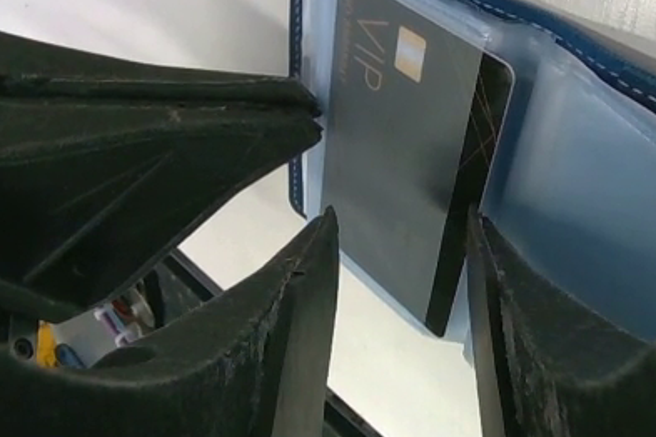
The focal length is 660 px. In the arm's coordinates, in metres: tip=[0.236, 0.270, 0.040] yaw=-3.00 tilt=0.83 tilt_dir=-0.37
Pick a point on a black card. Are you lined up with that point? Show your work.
Black card: pixel (418, 100)
Where the gripper would land if it went straight down: (440, 208)
Error right in the picture ≈ -0.007 m
Error up in the picture ≈ 0.026 m
Picture right, in the arm's axes = (cos(yaw), sin(yaw)) = (cos(-3.00), sin(-3.00)) = (-0.990, -0.141)
Picture up, in the arm's axes = (-sin(yaw), cos(yaw)) = (0.141, -0.990)
Move = error right * picture right + error up * picture up = -0.007 * (-0.990, -0.141) + 0.026 * (0.141, -0.990) = (0.011, -0.025) m
Goal = tip + move = (0.236, 0.270) + (0.011, -0.025) = (0.247, 0.245) m
Length of the move = sqrt(0.011^2 + (-0.025)^2) = 0.027 m
Lined up (within 0.02 m)? 0.027 >= 0.02, so no
